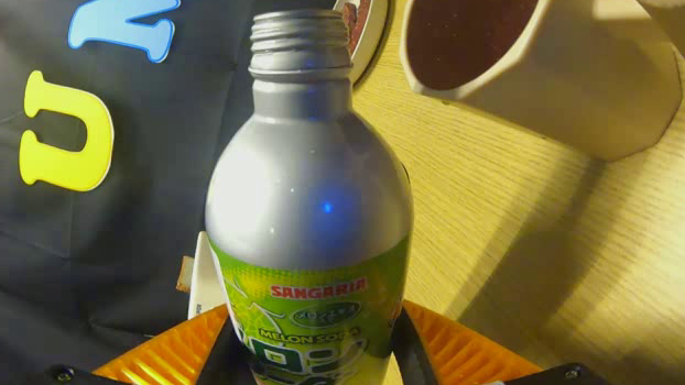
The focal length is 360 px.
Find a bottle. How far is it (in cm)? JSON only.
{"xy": [311, 188], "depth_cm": 8.5}
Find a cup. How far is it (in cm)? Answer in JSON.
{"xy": [477, 48], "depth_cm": 13.5}
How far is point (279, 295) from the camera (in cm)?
8.9
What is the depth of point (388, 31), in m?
0.40
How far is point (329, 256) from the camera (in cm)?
8.5
